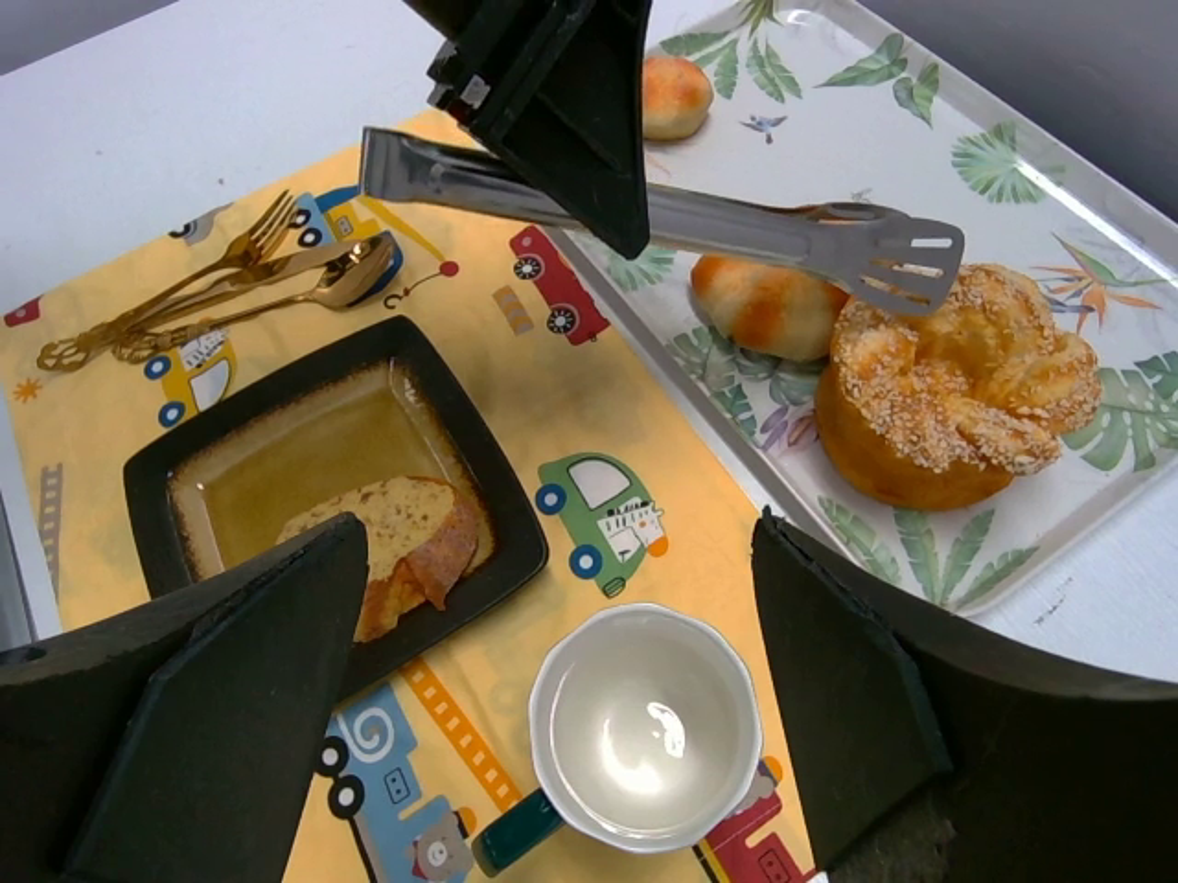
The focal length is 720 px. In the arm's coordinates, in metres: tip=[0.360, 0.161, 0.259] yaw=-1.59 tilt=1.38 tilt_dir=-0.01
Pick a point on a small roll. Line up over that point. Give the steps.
Small roll: at (676, 91)
Going straight down, the gripper lands at: (595, 675)
Offset right in the picture ≈ 0.053 m
Offset up in the picture ≈ 0.396 m
Picture right, in the arm's axes = (cos(yaw), sin(yaw)) = (cos(-1.59), sin(-1.59)) = (-0.019, -1.000)
Picture up, in the arm's axes = (-sin(yaw), cos(yaw)) = (1.000, -0.019)
Move = offset right * picture right + offset up * picture up = 0.053 * (-0.019, -1.000) + 0.396 * (1.000, -0.019) = (0.395, -0.061) m
New position = tip + move = (0.360, 0.161) + (0.395, -0.061) = (0.755, 0.100) m
Length of the move = sqrt(0.395^2 + (-0.061)^2) = 0.400 m
Lined up to begin with (within 0.02 m)? 0.400 >= 0.02, so no
